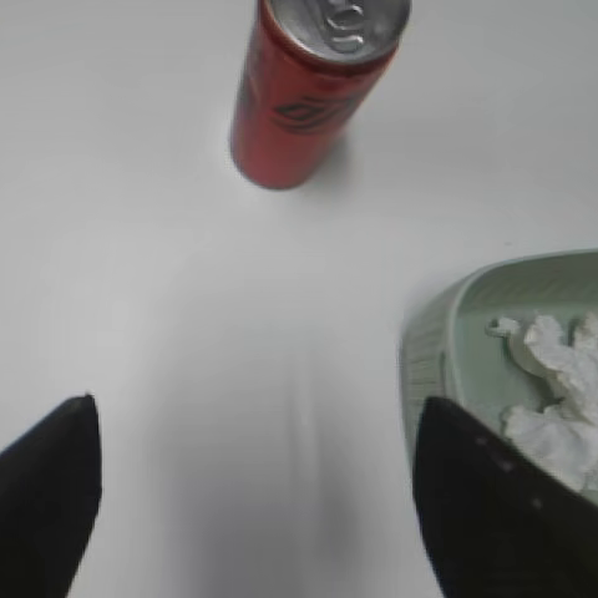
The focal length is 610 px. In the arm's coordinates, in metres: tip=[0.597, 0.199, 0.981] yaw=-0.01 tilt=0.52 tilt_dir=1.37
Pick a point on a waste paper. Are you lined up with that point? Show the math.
Waste paper: pixel (581, 398)
Going straight down, the gripper lands at: (206, 400)
Error right in the picture ≈ 0.218 m
Error up in the picture ≈ 0.002 m
Picture right, in the arm's axes = (cos(yaw), sin(yaw)) = (cos(-0.01), sin(-0.01)) = (1.000, -0.010)
Picture up, in the arm's axes = (-sin(yaw), cos(yaw)) = (0.010, 1.000)
Move = error right · picture right + error up · picture up = 0.218 · (1.000, -0.010) + 0.002 · (0.010, 1.000) = (0.218, 0.000) m
Goal = tip + move = (0.597, 0.199) + (0.218, 0.000) = (0.815, 0.199) m
Distance to move = √(0.218² + 0.000²) = 0.218 m
Lined up (within 0.02 m)? 0.218 ≥ 0.02, so no
